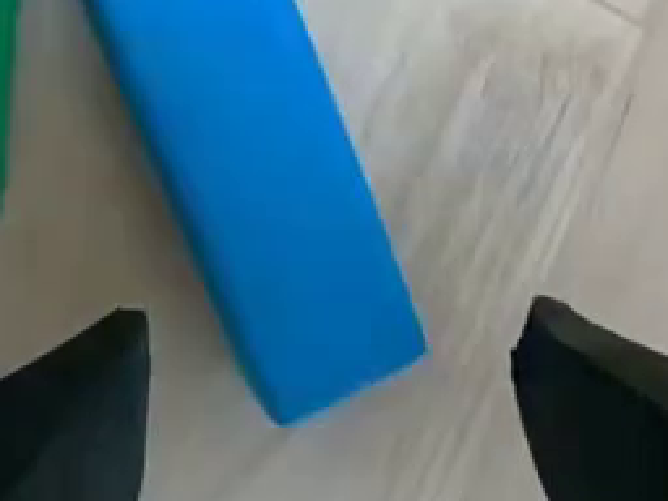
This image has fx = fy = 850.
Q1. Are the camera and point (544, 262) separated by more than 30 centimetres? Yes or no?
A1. no

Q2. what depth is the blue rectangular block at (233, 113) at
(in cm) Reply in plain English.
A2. Somewhere near 10.5 centimetres.

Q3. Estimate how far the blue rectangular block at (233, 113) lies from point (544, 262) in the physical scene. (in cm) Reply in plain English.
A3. Approximately 5.9 centimetres.

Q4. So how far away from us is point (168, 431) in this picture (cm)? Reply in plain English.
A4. It's roughly 12.3 centimetres from the lens.

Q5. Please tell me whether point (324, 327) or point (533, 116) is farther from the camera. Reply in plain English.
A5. Point (533, 116).

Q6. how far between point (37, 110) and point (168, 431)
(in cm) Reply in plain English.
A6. Somewhere around 5.0 centimetres.

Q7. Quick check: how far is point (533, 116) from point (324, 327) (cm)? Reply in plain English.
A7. Roughly 4.9 centimetres.

